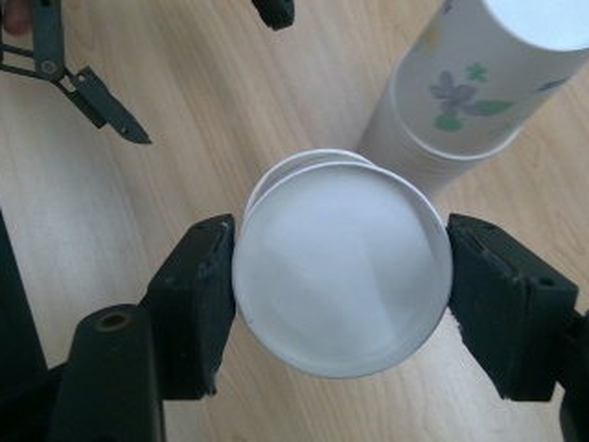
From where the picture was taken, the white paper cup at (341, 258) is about 3.6 inches away.
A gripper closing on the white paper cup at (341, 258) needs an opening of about 2.0 inches.
